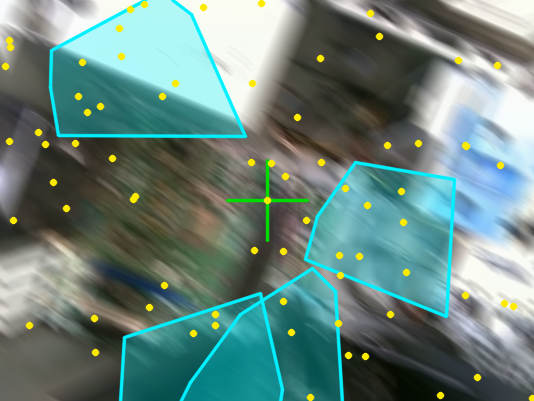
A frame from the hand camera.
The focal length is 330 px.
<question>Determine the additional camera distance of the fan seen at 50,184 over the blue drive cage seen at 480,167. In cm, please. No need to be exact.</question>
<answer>4 centimeters</answer>
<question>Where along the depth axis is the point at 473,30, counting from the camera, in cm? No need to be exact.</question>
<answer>18 centimeters</answer>
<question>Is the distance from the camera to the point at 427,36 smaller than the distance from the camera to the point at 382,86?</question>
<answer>yes</answer>
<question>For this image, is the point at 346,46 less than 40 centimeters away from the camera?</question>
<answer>yes</answer>
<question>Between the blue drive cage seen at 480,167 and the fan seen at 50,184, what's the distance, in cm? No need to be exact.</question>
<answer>28 centimeters</answer>
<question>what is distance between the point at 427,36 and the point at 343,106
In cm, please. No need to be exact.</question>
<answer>16 centimeters</answer>
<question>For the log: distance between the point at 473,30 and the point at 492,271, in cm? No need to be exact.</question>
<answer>14 centimeters</answer>
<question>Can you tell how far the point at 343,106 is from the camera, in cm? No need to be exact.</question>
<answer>34 centimeters</answer>
